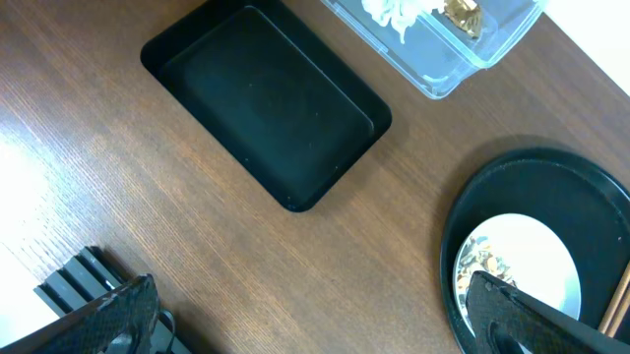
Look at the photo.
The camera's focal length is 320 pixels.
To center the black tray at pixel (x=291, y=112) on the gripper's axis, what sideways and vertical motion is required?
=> left: 32 millimeters and down: 39 millimeters
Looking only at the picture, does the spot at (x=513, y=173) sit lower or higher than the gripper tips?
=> higher
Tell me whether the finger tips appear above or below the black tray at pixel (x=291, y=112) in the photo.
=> below
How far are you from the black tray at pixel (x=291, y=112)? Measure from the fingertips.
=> about 354 millimeters
